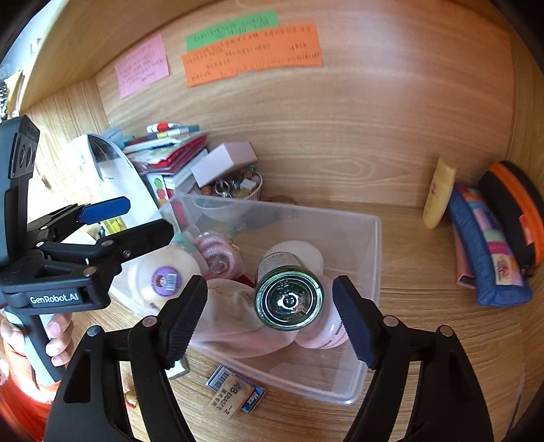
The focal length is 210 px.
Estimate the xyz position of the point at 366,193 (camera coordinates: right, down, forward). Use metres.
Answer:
(0.154, -0.051, 0.305)

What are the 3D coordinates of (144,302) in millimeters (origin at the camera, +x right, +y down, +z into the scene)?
(-104, 63, 145)

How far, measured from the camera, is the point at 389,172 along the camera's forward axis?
0.269 metres

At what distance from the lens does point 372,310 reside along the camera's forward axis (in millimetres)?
77

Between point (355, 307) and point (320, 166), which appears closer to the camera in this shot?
point (355, 307)

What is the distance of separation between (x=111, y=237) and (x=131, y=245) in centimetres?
1.3

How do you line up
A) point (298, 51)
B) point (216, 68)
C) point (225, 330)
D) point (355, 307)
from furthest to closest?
point (216, 68) → point (298, 51) → point (225, 330) → point (355, 307)

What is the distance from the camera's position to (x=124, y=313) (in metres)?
0.219

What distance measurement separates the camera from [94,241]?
305 millimetres

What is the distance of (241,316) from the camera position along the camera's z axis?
0.132 m

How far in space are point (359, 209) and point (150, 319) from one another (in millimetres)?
312

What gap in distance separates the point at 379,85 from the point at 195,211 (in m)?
0.309

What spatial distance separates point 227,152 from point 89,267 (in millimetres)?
218

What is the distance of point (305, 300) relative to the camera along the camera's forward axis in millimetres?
114

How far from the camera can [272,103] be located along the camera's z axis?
259 mm

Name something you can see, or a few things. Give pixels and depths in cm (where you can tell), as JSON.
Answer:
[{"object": "small green glass bottle", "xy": [289, 299]}, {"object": "lidded plastic jar", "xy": [163, 279], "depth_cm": 16.1}, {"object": "yellow tube", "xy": [439, 194], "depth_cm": 21.1}, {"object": "eraser", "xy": [235, 394], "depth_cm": 13.0}, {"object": "clear plastic bin", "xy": [371, 245]}, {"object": "white pouch", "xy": [235, 323], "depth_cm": 12.6}]

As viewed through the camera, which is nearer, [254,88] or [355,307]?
[355,307]

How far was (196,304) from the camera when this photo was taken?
91 millimetres
